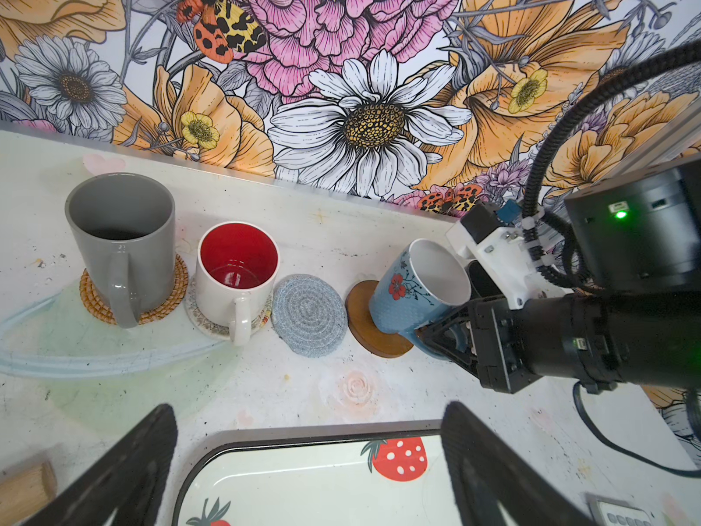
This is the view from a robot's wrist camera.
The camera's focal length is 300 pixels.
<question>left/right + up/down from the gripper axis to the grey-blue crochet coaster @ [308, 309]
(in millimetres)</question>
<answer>1 mm to the right, 147 mm down</answer>
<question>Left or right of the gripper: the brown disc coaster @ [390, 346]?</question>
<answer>right</answer>
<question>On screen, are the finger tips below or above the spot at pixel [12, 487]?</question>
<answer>above</answer>
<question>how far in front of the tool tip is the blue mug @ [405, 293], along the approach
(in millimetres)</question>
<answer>202 mm</answer>
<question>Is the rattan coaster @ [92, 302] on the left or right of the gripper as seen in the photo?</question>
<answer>left</answer>
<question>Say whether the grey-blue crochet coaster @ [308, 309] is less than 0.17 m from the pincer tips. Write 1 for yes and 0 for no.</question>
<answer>0</answer>
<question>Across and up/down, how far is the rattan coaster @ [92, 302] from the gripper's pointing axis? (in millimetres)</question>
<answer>225 mm to the left, 93 mm down</answer>
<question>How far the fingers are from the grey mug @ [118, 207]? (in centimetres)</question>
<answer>28.2 cm</answer>
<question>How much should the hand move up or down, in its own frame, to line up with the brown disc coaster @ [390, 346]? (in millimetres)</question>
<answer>190 mm down</answer>
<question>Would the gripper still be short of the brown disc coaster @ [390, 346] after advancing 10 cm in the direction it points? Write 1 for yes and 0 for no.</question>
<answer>1</answer>
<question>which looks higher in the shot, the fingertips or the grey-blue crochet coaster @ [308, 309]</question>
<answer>the grey-blue crochet coaster @ [308, 309]</answer>
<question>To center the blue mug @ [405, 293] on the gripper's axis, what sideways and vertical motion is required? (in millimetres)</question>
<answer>104 mm to the right, 89 mm down</answer>
